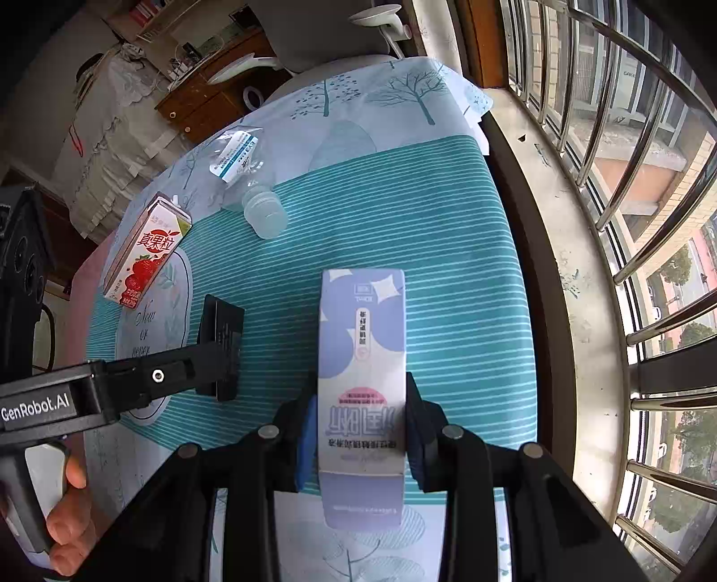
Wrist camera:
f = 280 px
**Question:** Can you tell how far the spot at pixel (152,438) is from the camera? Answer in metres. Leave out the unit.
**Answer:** 0.184

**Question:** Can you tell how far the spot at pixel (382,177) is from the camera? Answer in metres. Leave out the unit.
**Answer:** 0.171

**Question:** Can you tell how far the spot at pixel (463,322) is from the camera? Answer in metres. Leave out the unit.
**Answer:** 0.126

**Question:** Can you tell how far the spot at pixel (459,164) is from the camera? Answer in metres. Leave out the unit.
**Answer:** 0.154

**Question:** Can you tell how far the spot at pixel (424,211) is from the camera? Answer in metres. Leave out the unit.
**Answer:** 0.153

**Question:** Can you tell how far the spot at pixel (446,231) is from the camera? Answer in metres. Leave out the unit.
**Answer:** 0.144

